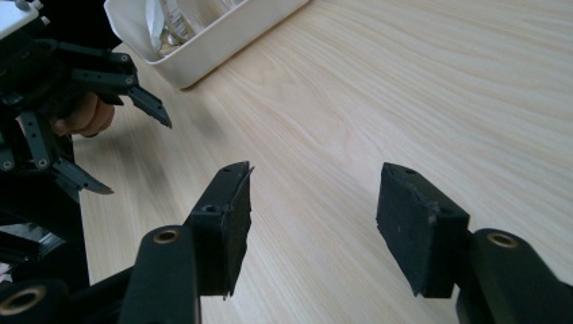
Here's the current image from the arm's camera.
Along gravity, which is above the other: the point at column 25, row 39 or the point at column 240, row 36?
point at column 25, row 39

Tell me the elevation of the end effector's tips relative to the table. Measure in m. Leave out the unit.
0.098

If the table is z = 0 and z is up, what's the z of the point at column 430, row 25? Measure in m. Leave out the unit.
0.000

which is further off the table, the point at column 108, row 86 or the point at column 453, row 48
point at column 108, row 86

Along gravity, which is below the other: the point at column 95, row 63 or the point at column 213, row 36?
point at column 213, row 36

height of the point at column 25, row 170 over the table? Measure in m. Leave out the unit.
0.088

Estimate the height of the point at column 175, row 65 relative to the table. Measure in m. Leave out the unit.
0.039

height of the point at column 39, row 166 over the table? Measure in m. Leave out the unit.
0.088

